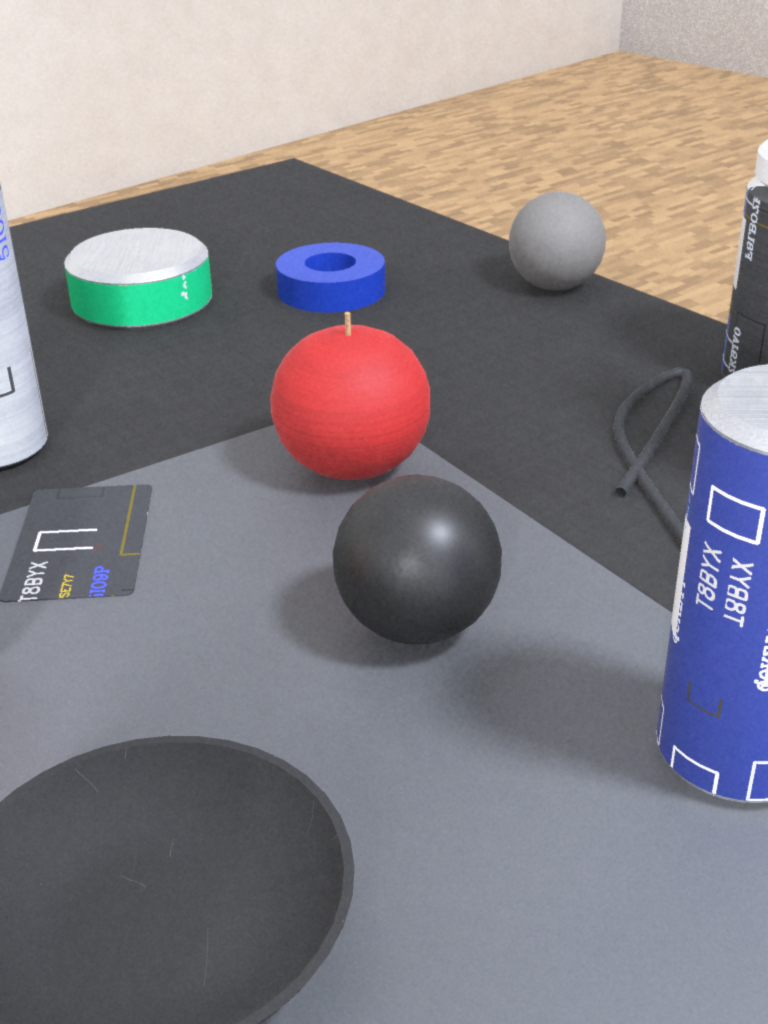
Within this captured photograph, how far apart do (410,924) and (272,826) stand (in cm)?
5.1

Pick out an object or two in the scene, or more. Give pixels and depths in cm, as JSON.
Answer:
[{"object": "ball", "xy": [557, 241], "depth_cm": 72.5}]

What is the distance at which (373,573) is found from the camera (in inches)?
17.09

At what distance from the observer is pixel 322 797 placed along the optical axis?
1.210 feet

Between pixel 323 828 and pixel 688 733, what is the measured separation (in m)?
0.120

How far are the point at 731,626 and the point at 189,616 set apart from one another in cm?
21.8

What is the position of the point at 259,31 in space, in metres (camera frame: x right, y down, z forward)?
(-0.311, -1.202, 3.087)

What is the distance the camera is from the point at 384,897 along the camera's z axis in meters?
0.368

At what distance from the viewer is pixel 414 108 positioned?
3.554 metres

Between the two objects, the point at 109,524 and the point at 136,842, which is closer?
the point at 136,842

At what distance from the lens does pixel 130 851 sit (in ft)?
1.244

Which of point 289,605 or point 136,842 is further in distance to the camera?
point 289,605

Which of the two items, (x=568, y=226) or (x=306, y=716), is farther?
(x=568, y=226)

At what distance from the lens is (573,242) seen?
725 millimetres

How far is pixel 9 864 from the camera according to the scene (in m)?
0.363

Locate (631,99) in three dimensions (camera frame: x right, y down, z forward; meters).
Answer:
(0.721, -1.201, 3.595)

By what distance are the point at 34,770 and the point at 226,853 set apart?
81 millimetres

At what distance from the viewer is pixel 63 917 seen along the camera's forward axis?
35.9 cm
